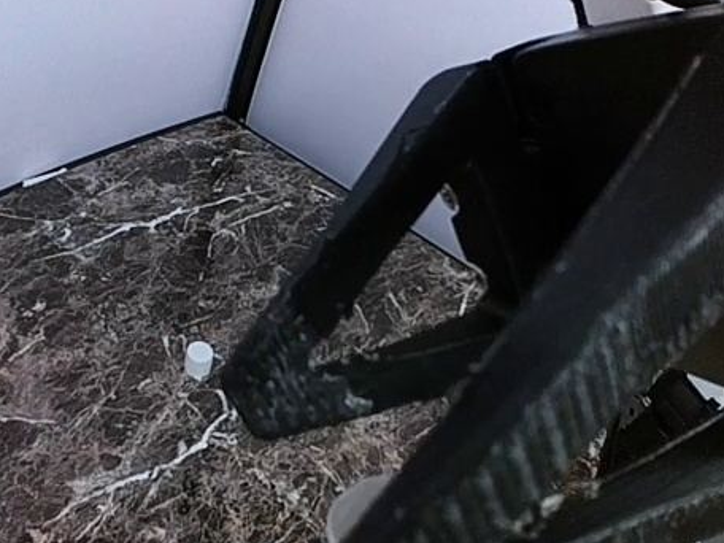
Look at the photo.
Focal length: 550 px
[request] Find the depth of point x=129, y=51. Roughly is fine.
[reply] Approx. 62 cm.
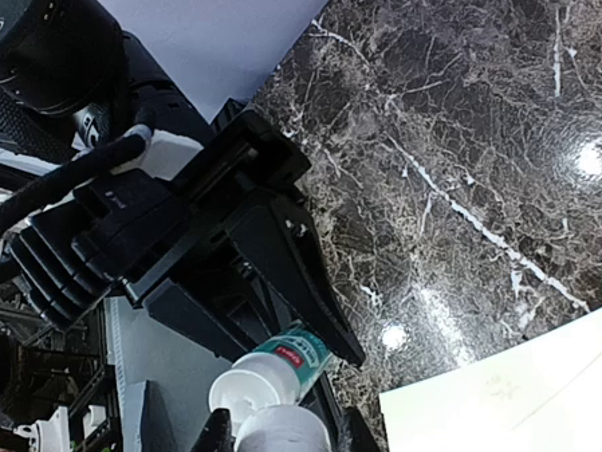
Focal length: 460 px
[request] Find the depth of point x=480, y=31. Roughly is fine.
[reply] Approx. 38 cm.
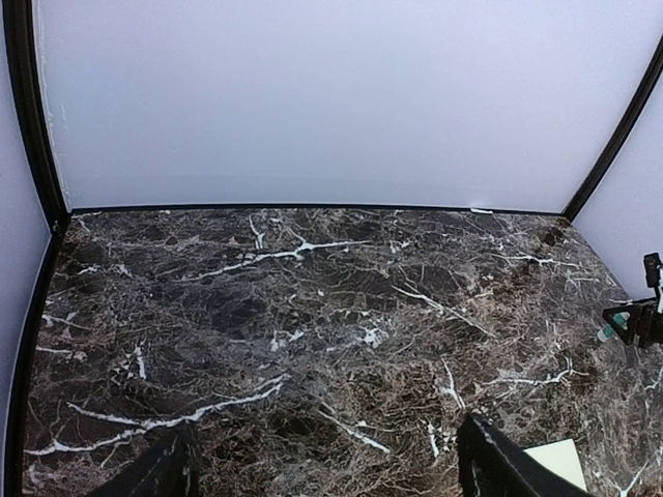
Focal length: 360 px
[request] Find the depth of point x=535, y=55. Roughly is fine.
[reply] Approx. 49 cm.
